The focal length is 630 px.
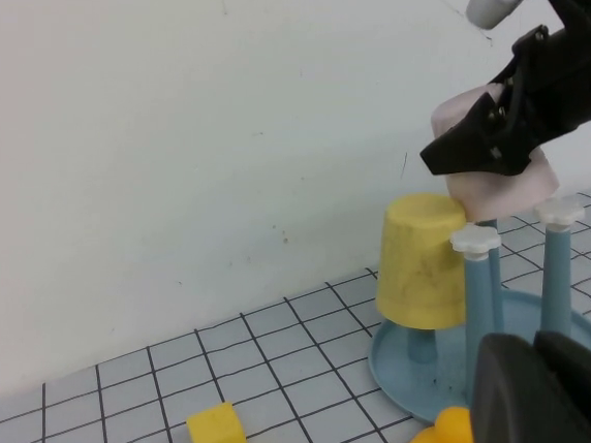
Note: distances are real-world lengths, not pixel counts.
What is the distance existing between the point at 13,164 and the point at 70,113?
0.207ft

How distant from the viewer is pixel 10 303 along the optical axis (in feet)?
1.839

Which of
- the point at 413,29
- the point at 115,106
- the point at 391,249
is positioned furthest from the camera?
the point at 413,29

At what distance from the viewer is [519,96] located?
37.6cm

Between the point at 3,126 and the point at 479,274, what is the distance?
0.382 meters

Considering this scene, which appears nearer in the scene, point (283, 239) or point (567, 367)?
point (567, 367)

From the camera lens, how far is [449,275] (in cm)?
44.9

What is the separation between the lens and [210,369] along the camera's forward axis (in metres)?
0.576

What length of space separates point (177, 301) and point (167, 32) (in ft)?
0.845

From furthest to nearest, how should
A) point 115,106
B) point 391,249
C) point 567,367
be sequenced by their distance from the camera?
point 115,106
point 391,249
point 567,367

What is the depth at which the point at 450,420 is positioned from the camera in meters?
0.406

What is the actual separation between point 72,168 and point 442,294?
32.2 cm

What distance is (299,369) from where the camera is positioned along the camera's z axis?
0.556m

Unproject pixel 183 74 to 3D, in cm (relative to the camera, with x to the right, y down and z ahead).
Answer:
(-9.7, -12.7, 54.1)

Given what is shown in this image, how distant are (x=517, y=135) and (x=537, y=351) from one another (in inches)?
11.69

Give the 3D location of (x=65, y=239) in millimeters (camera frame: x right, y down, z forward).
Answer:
(-204, 16, 558)

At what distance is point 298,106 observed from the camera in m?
0.594

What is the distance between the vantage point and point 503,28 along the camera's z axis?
0.651 m

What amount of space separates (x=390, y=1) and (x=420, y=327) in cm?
30.7

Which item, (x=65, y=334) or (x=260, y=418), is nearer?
(x=260, y=418)

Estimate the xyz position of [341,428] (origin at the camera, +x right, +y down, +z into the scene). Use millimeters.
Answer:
(35, 157, 482)

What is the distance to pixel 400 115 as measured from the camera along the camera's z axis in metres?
0.642
